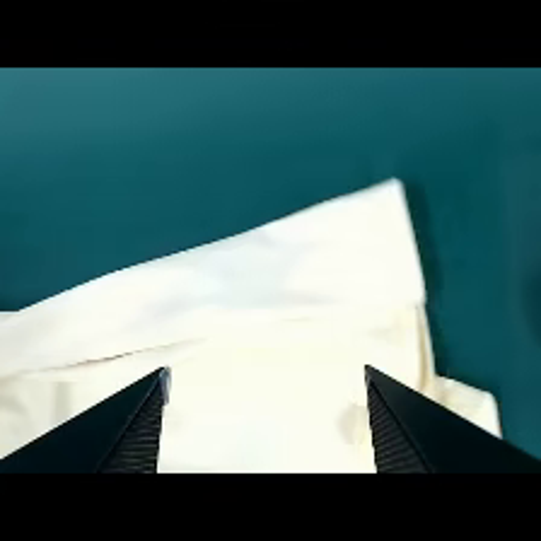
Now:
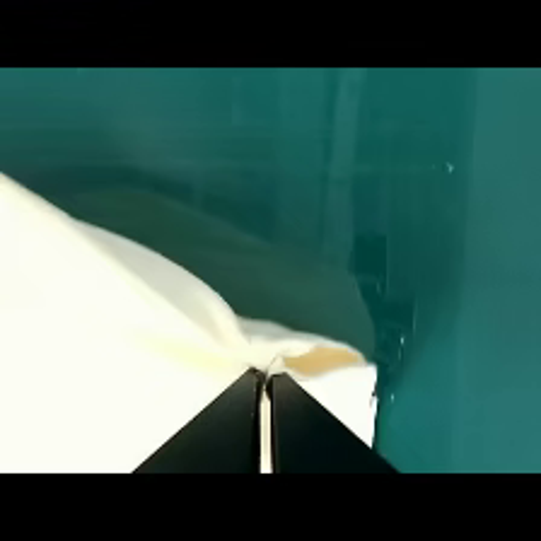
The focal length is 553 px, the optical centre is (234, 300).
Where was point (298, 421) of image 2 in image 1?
on the gripper
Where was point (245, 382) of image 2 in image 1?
on the gripper
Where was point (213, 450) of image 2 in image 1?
on the gripper
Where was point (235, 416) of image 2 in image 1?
on the gripper
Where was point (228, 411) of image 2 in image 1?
on the gripper
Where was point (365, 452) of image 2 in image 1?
on the gripper
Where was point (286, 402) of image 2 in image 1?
on the gripper
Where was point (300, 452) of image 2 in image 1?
on the gripper
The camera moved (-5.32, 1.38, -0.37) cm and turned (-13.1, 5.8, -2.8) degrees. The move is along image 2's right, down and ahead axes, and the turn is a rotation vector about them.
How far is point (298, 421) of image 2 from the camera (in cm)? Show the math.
Match in image 1: it moves with the camera, so can't triangulate
Depth by eye ≈ 12.5 cm
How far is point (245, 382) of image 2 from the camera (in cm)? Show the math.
Match in image 1: it moves with the camera, so can't triangulate
Depth by eye ≈ 15.1 cm
